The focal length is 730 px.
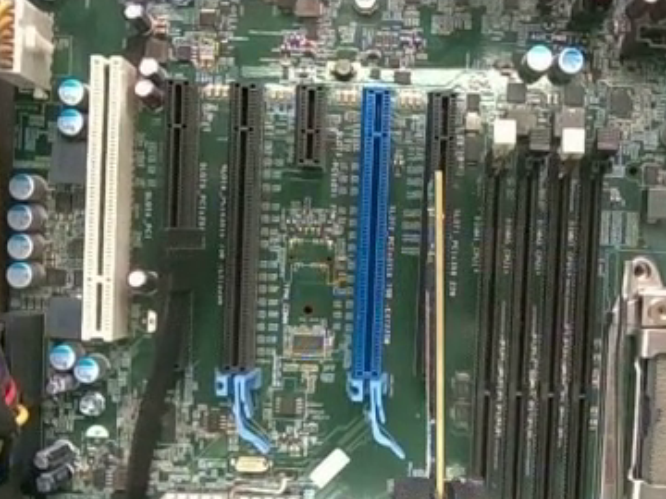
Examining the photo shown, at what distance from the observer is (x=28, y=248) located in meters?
0.23

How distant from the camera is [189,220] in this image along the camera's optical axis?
233 millimetres

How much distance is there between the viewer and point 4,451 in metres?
0.21

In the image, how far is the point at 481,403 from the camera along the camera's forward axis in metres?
0.23

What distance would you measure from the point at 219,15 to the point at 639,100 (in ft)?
0.45

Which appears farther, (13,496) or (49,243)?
(49,243)

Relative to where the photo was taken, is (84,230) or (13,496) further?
(84,230)

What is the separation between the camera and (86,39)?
0.791 ft

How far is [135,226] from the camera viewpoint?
239 millimetres

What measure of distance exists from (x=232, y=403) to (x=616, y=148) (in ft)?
0.47

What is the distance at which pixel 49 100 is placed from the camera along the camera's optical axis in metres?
0.24

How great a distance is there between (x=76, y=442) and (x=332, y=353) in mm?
87

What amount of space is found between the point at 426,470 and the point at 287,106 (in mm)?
125

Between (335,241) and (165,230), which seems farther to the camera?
(335,241)

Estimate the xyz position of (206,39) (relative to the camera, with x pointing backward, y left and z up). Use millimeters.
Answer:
(-239, 40, 67)

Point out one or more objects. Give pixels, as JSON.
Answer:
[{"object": "ram", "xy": [441, 346]}]

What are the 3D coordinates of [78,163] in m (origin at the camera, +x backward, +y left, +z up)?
(-0.237, 0.079, 0.027)

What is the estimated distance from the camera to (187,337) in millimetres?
237
